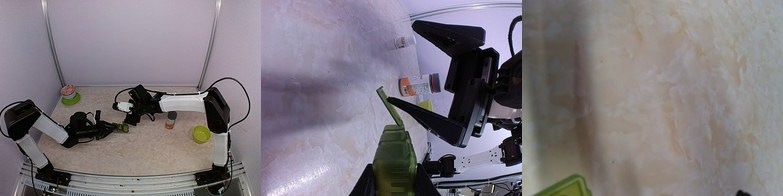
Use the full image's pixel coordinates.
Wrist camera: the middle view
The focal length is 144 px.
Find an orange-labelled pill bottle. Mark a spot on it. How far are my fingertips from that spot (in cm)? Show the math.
Where the fingertips would meet: pixel (393, 169), depth ≈ 9.4 cm
Orange-labelled pill bottle: pixel (420, 85), depth ≈ 36.1 cm
Forward = object depth − fingertip depth = 36.1 − 9.4 = 26.7 cm
Right of the fingertips ≈ 7.1 cm
Down from the fingertips ≈ -8.4 cm
Straight-line distance = √(forward² + right² + down²) = √(26.7² + 7.1² + (-8.4)²) = 28.9 cm
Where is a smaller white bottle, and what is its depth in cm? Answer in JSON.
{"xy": [403, 41], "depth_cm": 39.0}
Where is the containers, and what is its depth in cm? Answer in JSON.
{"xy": [395, 163], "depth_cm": 7.1}
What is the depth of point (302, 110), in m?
0.12
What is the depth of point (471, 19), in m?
0.64
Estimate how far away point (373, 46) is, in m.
0.28
